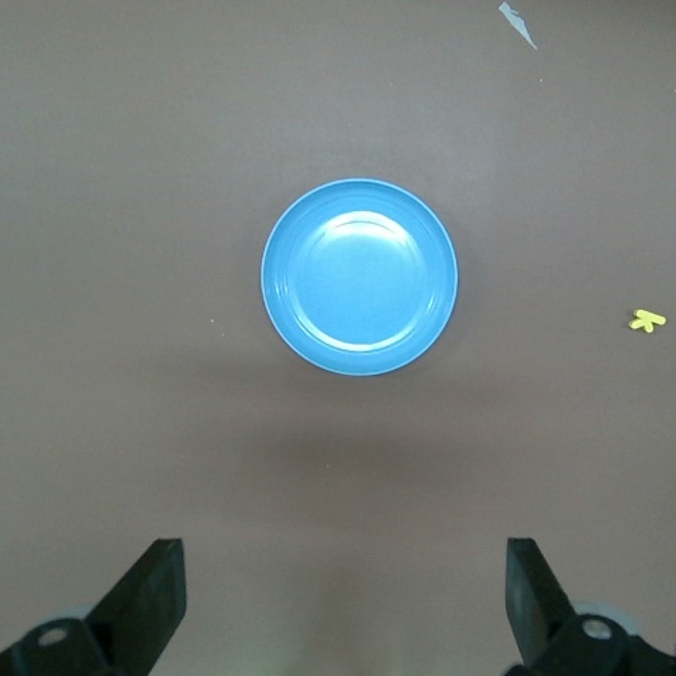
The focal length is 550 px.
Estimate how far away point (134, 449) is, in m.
0.600
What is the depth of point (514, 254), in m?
0.570
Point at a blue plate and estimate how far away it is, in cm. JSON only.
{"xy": [359, 273], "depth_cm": 56.5}
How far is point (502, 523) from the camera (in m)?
0.623
